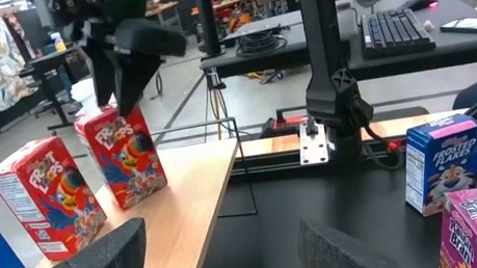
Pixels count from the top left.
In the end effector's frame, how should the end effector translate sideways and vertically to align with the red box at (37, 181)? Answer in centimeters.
Left: 16 cm / down: 7 cm.
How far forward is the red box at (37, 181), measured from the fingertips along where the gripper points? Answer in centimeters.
21 cm.
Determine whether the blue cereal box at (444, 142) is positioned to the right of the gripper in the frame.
Yes.
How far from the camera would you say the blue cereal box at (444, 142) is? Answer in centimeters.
41 cm.
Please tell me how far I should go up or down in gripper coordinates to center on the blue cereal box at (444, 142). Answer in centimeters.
Down: 5 cm.
